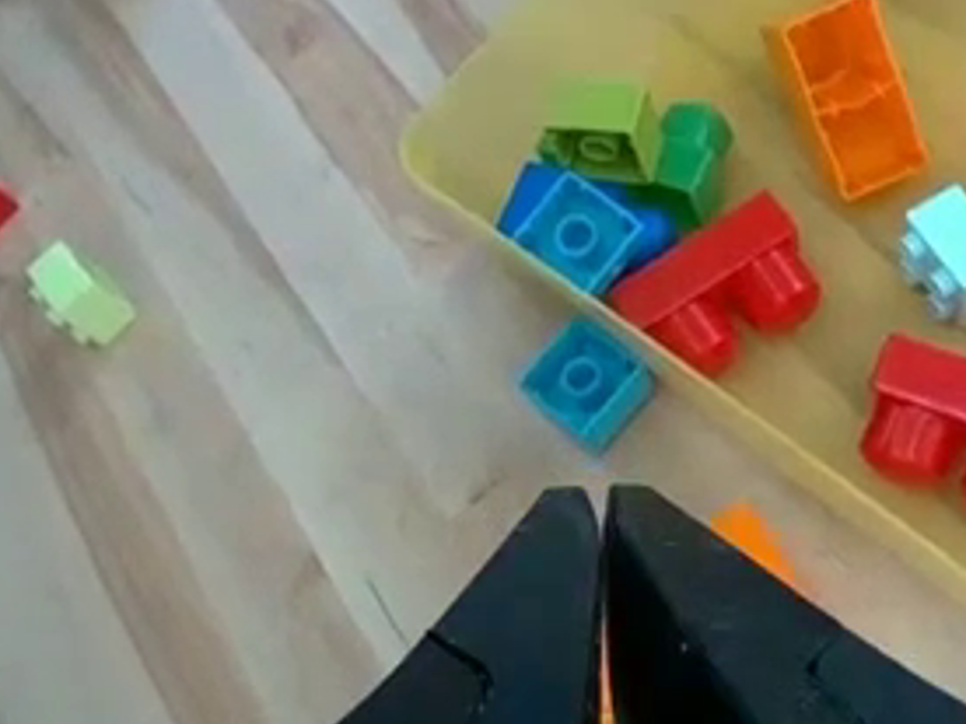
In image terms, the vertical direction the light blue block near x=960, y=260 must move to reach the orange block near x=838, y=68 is up.
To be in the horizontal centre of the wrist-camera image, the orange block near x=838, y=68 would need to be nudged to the left.
